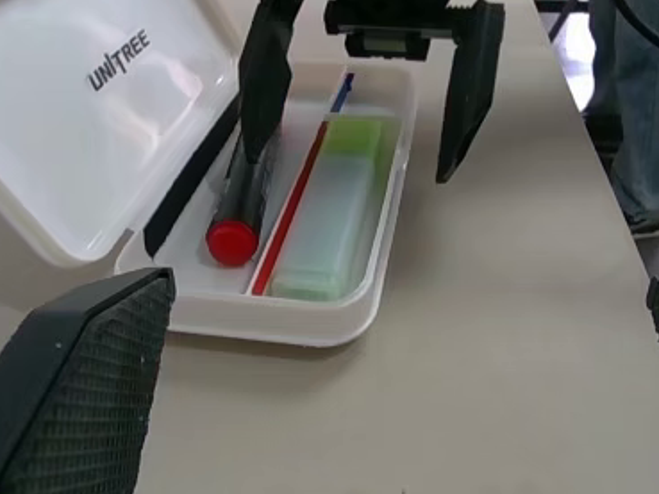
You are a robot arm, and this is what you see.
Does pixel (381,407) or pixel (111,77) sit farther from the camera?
Pixel (111,77)
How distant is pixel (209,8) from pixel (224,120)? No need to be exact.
Approx. 77 millimeters
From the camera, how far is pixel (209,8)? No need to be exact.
Approx. 345 millimeters
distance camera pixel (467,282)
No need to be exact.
Approx. 249 millimeters
